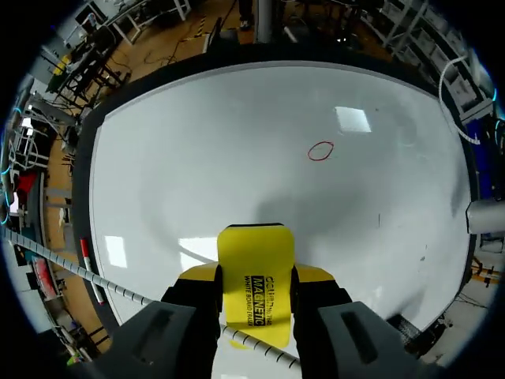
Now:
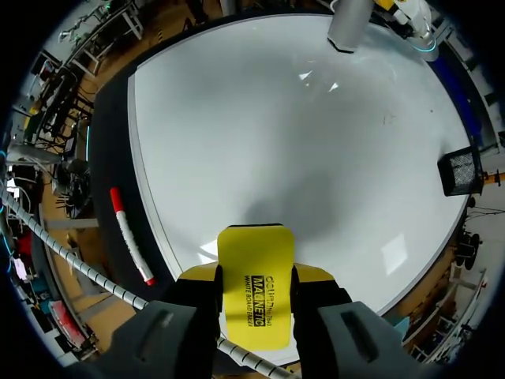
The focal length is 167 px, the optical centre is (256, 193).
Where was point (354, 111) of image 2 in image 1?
hidden
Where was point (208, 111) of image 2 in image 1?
[128, 228]
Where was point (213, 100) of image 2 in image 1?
[132, 219]
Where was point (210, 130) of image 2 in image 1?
[128, 247]
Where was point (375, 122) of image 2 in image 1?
hidden
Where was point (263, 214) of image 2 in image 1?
hidden
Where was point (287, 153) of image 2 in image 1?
hidden
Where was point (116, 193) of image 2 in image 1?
[84, 244]
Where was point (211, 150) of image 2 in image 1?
[128, 262]
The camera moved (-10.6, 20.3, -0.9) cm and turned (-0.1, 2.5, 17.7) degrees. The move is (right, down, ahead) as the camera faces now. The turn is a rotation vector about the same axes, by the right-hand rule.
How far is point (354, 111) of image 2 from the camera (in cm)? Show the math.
Same point in image 1: hidden, so can't triangulate
Depth ≈ 17.5 cm
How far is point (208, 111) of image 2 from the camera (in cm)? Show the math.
Same point in image 1: (128, 228)
Lens distortion: too large to triangulate
Depth ≈ 18.0 cm
